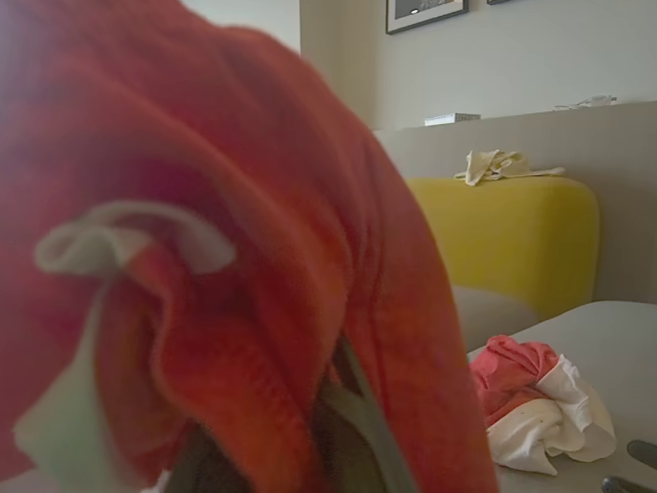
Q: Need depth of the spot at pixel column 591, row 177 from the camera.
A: Looks like 60.2 inches.
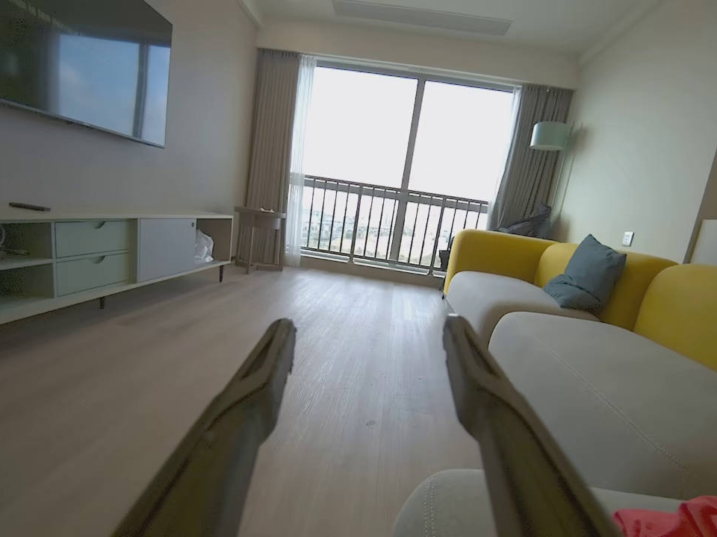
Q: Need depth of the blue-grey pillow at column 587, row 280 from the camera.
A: Looks like 66.8 inches.
